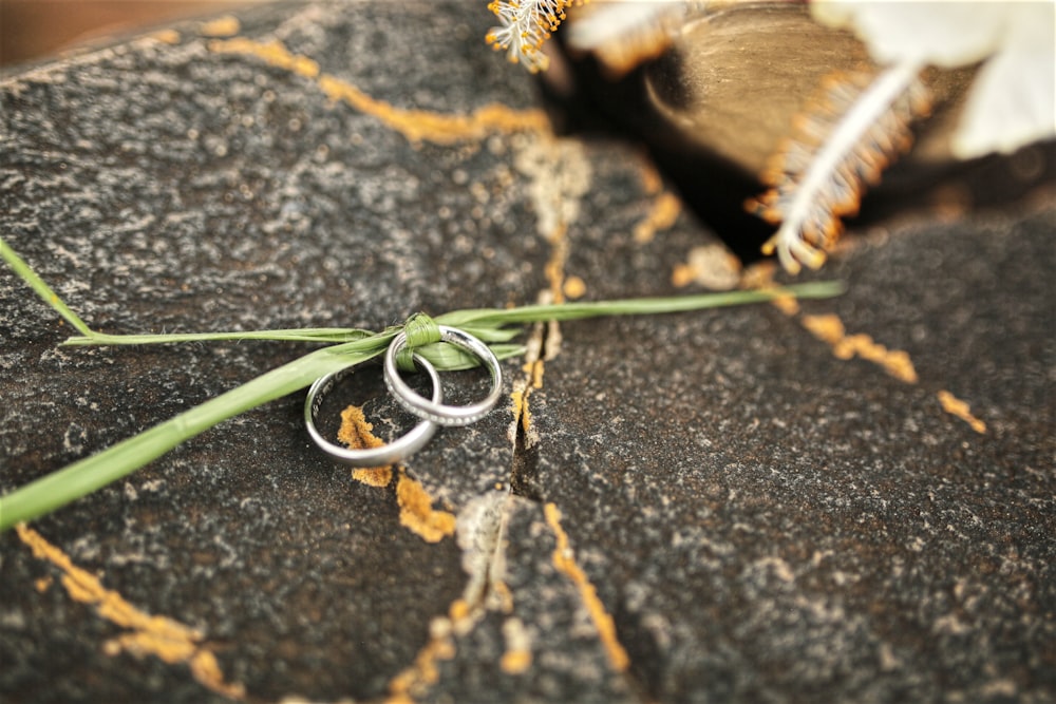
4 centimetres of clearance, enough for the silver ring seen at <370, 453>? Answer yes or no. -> yes
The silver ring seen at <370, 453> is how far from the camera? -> 15.4 centimetres
